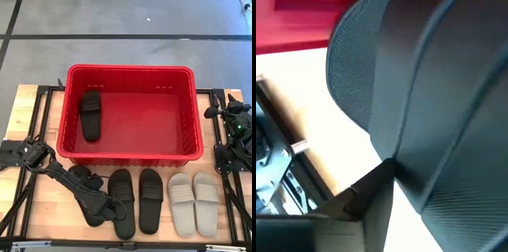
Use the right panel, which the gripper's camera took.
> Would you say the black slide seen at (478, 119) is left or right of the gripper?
Right
